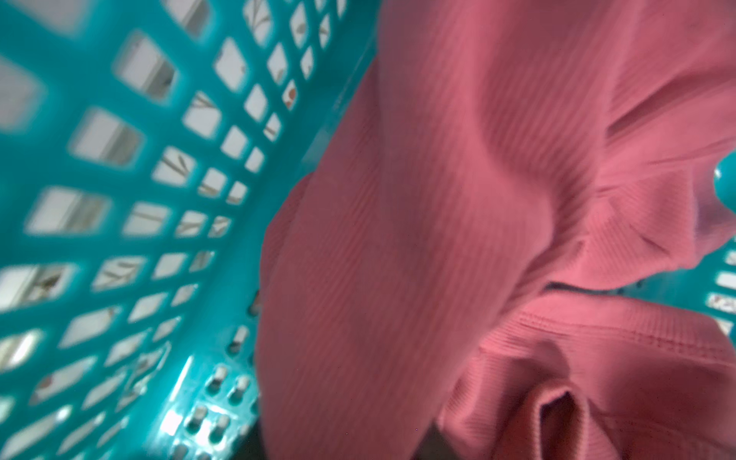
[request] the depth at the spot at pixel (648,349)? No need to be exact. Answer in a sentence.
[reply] That's 123 millimeters.
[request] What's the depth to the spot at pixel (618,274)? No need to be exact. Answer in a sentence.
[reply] It's roughly 112 millimeters from the lens.
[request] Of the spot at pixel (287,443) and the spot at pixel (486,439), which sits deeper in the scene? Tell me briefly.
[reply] Farther: the spot at pixel (486,439)
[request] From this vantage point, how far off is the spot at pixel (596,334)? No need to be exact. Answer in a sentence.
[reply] I'd say 126 millimeters.
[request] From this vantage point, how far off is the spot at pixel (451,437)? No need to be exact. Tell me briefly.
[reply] 119 millimeters, roughly.
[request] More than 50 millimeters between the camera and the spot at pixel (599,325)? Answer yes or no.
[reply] yes
